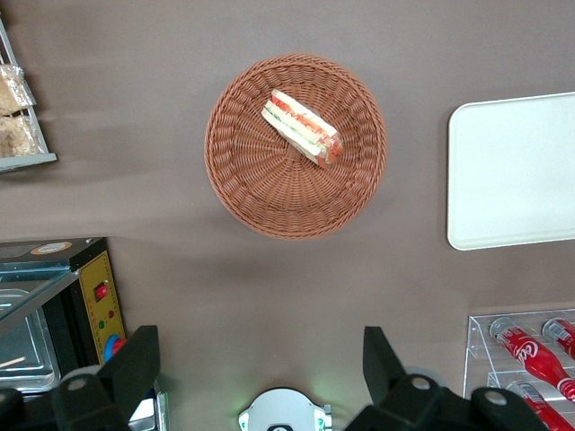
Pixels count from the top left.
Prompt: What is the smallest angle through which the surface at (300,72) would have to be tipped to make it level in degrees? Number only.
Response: 63

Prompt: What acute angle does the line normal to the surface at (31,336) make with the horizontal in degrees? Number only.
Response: 82

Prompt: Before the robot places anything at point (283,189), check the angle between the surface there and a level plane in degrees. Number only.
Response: 3

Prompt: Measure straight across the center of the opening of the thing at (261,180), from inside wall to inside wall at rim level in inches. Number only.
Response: 11

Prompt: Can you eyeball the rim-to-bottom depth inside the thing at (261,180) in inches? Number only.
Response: 2

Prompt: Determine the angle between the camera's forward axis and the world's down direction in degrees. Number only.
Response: 15

